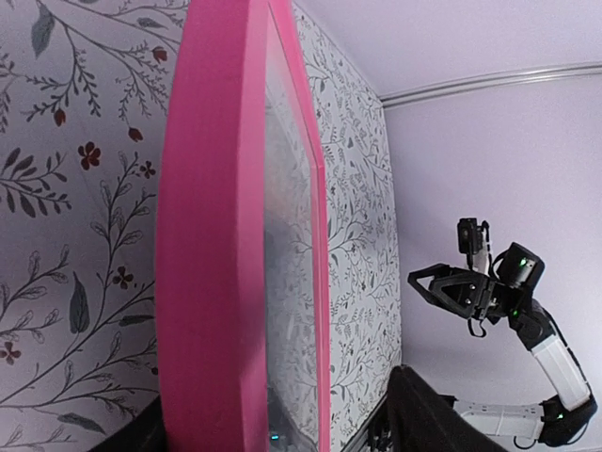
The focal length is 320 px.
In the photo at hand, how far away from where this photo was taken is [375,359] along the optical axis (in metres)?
0.564

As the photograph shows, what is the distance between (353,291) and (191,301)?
45.4 centimetres

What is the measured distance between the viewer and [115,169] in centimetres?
18.2

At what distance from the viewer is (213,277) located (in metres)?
0.062

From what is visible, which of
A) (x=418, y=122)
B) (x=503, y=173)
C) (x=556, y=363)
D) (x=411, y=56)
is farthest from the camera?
(x=418, y=122)

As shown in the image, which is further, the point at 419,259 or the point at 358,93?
the point at 419,259

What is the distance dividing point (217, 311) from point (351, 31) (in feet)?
2.030

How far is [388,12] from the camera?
0.478 meters

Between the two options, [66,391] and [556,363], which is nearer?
[66,391]

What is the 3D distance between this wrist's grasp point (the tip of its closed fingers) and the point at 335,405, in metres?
0.381

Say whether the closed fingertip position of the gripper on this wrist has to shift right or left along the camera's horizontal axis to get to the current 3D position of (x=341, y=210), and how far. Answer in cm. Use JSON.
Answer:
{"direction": "right", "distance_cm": 6.6}

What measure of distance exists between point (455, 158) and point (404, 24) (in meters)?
0.382

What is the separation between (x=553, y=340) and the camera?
1.268 feet

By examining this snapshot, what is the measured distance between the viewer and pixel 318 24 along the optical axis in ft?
1.620

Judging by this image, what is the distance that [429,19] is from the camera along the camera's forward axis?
490 mm

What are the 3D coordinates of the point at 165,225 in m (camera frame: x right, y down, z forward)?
(-0.028, 0.001, 0.064)

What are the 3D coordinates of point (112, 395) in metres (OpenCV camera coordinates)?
(-0.116, 0.108, 0.157)

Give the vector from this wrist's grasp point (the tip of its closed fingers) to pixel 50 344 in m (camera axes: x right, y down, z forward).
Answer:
(-0.137, 0.016, 0.038)

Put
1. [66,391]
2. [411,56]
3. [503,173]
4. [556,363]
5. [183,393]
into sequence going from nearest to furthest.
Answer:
[183,393] → [66,391] → [556,363] → [411,56] → [503,173]

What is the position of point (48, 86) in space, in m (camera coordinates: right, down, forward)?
(-0.149, -0.081, 0.139)

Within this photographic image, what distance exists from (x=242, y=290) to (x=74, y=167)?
16.1cm

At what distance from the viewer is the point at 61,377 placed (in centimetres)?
13.2

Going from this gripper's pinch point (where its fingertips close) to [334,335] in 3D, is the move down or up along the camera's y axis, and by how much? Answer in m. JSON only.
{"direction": "down", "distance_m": 0.105}

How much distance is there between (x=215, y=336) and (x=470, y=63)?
829 millimetres

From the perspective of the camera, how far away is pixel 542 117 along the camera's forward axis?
631 millimetres

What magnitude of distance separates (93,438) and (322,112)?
0.469 metres

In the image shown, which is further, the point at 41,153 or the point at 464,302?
the point at 464,302
